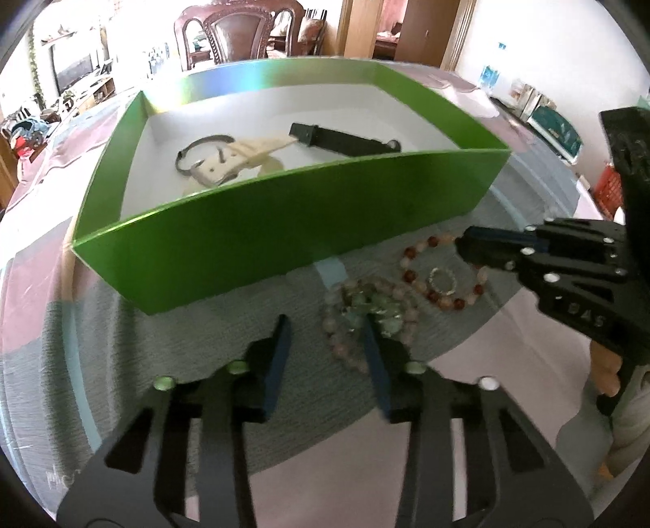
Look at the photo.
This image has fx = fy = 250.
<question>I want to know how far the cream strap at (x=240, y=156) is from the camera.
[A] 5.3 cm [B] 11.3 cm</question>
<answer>[B]</answer>
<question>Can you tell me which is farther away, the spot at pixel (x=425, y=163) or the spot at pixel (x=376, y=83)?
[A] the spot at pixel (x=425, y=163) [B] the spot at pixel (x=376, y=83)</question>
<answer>[B]</answer>
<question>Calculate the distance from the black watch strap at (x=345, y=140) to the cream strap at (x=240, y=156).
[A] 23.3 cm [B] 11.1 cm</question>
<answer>[B]</answer>
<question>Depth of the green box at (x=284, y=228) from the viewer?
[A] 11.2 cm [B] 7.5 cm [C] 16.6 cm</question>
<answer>[A]</answer>
